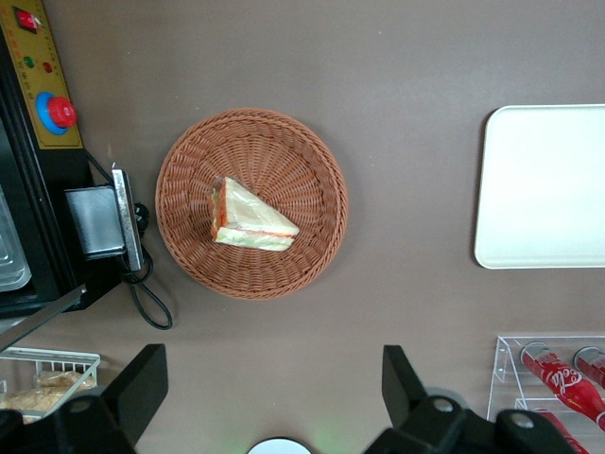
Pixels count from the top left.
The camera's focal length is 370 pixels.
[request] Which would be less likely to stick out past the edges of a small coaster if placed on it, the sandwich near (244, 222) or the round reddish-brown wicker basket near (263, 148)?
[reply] the sandwich
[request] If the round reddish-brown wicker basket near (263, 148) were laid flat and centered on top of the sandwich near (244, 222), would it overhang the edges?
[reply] yes
